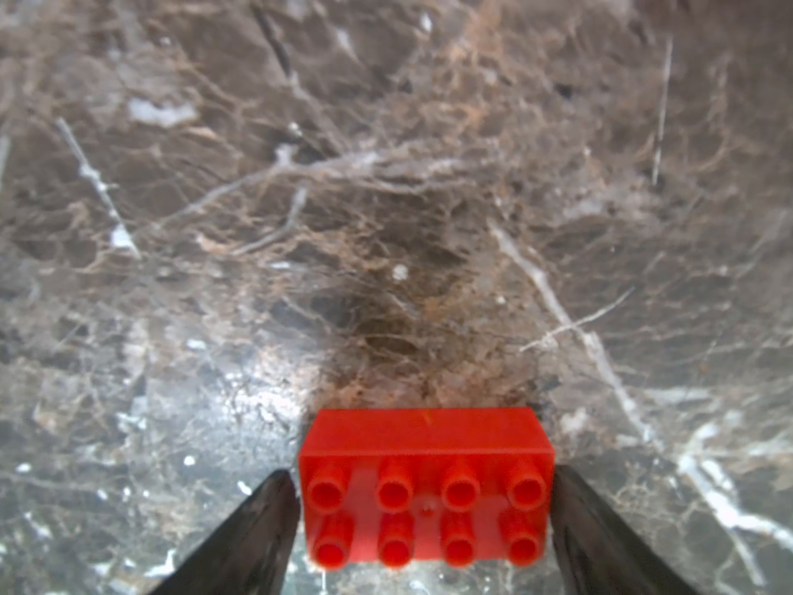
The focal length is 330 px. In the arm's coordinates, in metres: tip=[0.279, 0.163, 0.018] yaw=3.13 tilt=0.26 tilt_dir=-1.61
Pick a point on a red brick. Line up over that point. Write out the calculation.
Red brick: pixel (425, 490)
Spot straight below the gripper: (424, 486)
Gap right in the image ~ 0.001 m
Gap up in the image ~ 0.008 m
Image right, in the arm's axes = (cos(yaw), sin(yaw)) = (cos(3.13), sin(3.13)) = (-1.000, 0.012)
Image up, in the arm's axes = (-sin(yaw), cos(yaw)) = (-0.012, -1.000)
Move = gap right * image right + gap up * image up = 0.001 * (-1.000, 0.012) + 0.008 * (-0.012, -1.000) = (-0.001, -0.008) m
New position = tip + move = (0.279, 0.163) + (-0.001, -0.008) = (0.278, 0.155) m
Distance to move = sqrt((-0.001)**2 + (-0.008)**2) = 0.008 m
Already lined up (within 0.02 m)? 0.008 < 0.02, so yes
